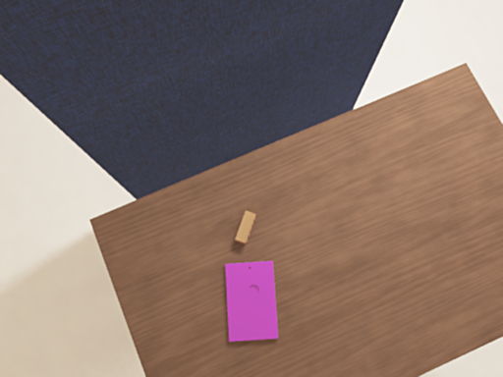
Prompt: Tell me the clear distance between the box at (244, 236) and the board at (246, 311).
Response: 3.6cm

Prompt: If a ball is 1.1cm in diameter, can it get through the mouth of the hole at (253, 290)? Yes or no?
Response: Yes

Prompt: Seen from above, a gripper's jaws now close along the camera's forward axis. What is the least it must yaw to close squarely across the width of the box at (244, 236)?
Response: 70°

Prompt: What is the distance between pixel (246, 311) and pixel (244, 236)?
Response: 14.1cm

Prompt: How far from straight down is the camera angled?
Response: 14°

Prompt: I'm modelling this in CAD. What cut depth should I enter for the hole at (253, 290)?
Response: 0.3cm

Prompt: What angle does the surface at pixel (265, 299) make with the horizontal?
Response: 0°

